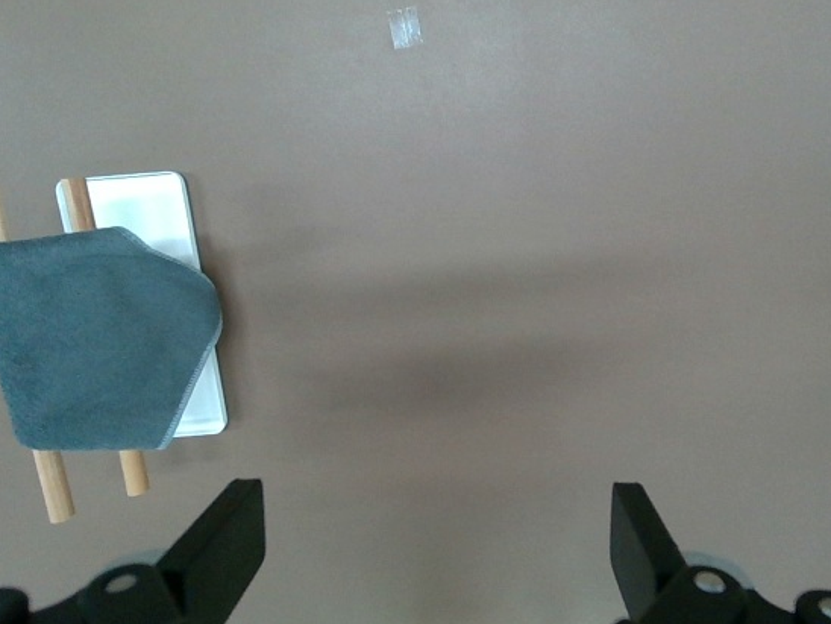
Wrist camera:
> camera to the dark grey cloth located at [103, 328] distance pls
About 16.4 inches from the camera.
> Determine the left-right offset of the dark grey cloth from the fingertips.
10.2 inches left, approximately.
